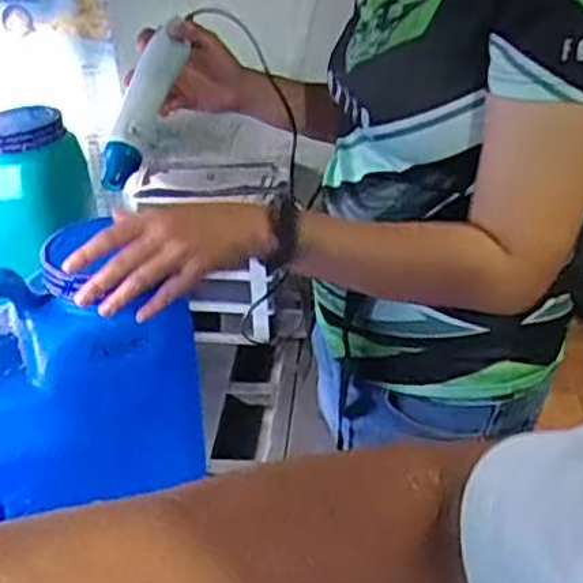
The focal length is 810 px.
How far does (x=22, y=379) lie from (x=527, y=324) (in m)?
0.51

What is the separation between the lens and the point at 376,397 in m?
0.93

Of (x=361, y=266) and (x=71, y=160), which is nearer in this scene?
(x=361, y=266)

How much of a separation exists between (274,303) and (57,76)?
0.57 metres

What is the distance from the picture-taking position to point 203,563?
317 mm

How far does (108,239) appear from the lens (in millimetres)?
668

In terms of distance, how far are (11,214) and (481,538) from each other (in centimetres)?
95.3

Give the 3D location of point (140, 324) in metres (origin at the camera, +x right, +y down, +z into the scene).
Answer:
(-0.134, 0.030, 0.715)

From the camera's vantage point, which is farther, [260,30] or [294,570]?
[260,30]

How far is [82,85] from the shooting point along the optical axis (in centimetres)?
143.2

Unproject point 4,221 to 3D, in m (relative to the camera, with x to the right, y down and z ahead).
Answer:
(-0.401, -0.098, 1.120)

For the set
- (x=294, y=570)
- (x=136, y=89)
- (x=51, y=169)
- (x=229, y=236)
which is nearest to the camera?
(x=294, y=570)

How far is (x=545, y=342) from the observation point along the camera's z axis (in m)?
0.88

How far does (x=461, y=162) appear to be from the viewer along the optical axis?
2.552 feet

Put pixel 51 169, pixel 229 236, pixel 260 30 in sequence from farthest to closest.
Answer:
pixel 260 30
pixel 51 169
pixel 229 236

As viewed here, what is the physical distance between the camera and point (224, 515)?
32.7cm

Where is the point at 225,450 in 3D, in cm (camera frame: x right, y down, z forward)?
(-11.0, 26.3, 132.6)

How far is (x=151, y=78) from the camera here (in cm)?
87.8

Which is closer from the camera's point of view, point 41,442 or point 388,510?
point 388,510

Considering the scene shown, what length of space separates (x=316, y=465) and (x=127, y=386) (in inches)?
16.92

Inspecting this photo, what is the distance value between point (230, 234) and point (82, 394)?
0.671ft

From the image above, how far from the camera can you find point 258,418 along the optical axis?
1.31m

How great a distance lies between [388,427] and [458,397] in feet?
0.31
